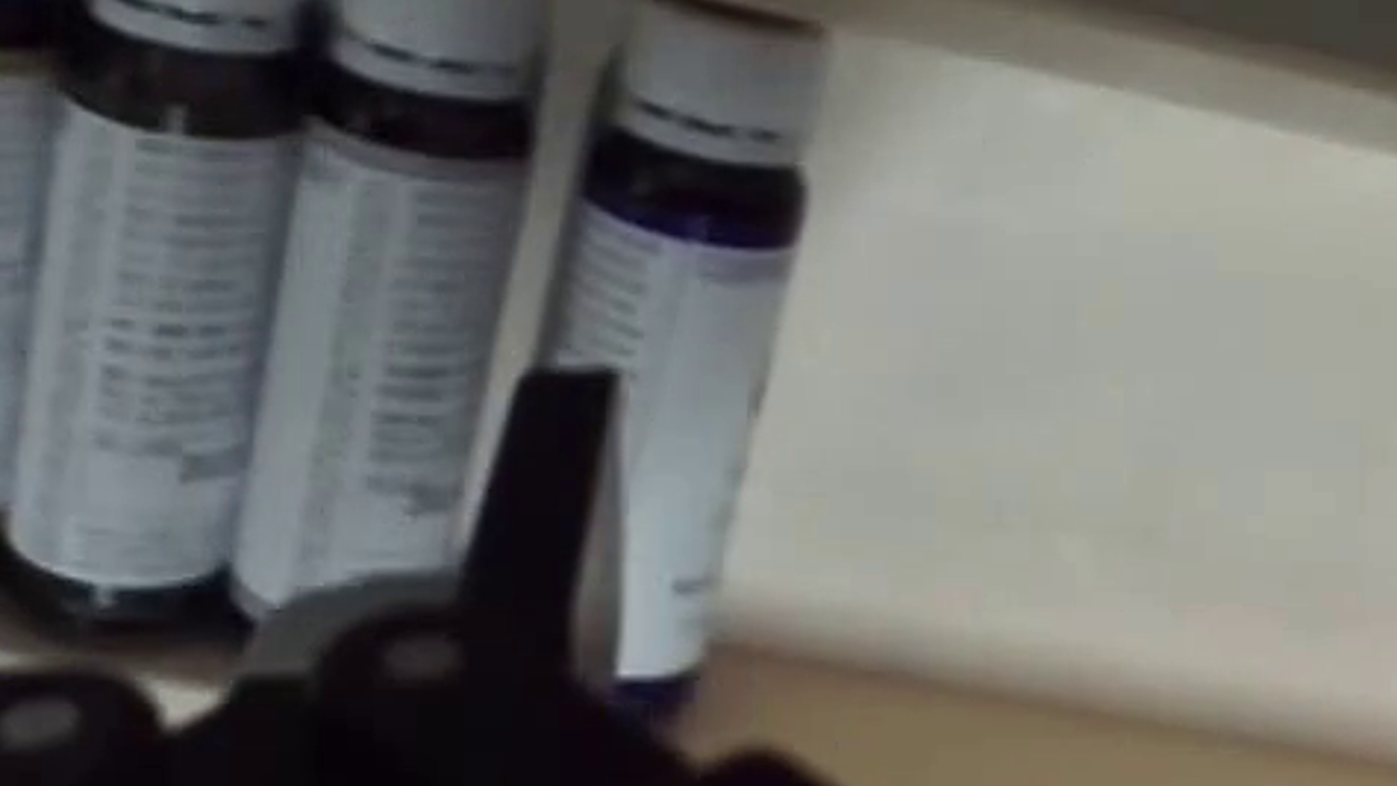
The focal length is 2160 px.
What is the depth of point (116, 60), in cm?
21.5
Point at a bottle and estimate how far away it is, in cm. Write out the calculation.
Pixel: (172, 169)
Endpoints: (43, 246), (276, 278)
Size in pixels = √((276 − 43)² + (278 − 246)²) = 235 px
Actual size ≈ 2.3 cm
Depth = focal length × actual size ÷ size in pixels = 2160 × 2.3 ÷ 235 = 21.1 cm
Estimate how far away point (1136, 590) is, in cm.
26.1
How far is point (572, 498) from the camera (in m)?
0.135
